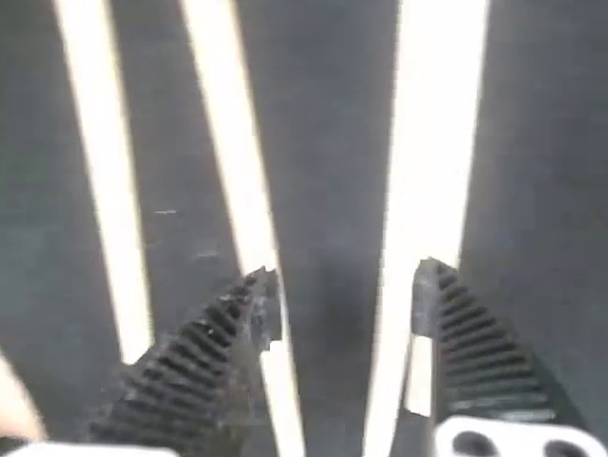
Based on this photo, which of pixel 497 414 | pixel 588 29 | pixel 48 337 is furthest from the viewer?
pixel 48 337

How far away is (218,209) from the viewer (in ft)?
0.47

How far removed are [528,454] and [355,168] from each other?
8.3 cm

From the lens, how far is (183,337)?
0.10 metres

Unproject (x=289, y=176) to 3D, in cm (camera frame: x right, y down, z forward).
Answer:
(-0.4, -1.4, 14.0)

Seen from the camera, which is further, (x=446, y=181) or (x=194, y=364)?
(x=446, y=181)

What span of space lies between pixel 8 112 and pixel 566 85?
13.7 centimetres

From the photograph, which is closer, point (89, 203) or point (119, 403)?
point (119, 403)

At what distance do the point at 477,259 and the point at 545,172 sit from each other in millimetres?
31

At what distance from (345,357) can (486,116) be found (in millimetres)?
86

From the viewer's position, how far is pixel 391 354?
171mm

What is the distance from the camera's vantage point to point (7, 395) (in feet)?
0.57

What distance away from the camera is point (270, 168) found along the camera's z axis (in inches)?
5.47

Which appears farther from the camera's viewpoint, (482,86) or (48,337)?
(48,337)

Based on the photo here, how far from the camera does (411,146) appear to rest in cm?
13.7

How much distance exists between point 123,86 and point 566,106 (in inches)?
4.32

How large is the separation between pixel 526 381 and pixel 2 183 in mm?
130

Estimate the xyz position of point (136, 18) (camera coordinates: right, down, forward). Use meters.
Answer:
(-0.038, -0.048, 0.120)

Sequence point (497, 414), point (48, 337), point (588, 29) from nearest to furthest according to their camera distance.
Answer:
point (497, 414) < point (588, 29) < point (48, 337)

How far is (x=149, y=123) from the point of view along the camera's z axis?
0.434ft

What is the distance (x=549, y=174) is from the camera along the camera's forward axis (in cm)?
14.2

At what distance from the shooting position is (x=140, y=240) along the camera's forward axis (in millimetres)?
148

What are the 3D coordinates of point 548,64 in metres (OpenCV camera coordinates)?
(0.060, -0.040, 0.127)
